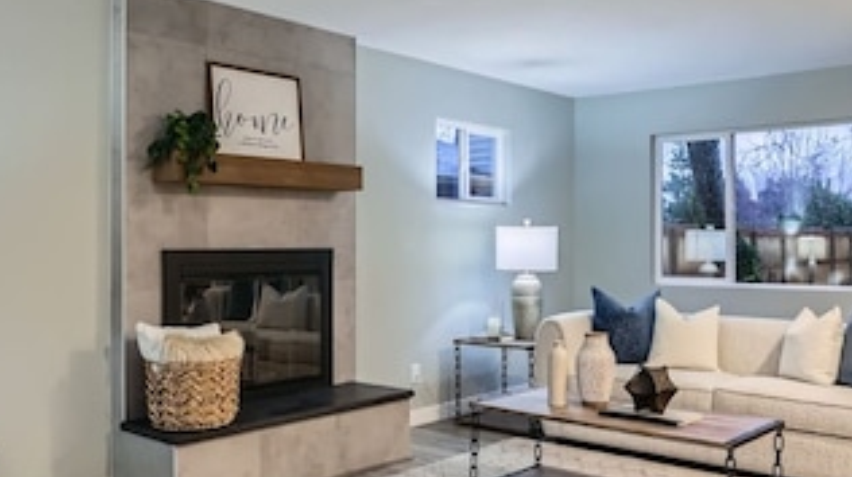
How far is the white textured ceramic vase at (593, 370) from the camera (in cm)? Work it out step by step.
Endpoints: (596, 331), (596, 409)
True size ≈ 37.8 cm
Size in the image = 409 - 331 = 78 px
Focal length ≈ 840 px
Distance = focal length * true size / size in the image = 840 * 37.8 / 78 = 407.1 cm
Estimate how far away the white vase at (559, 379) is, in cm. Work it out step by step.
Endpoints: (561, 342), (556, 409)
True size ≈ 31.7 cm
Size in the image = sqrt((561 - 556)^2 + (409 - 342)^2) = 67 px
Distance = focal length * true size / size in the image = 840 * 31.7 / 67 = 397.4 cm
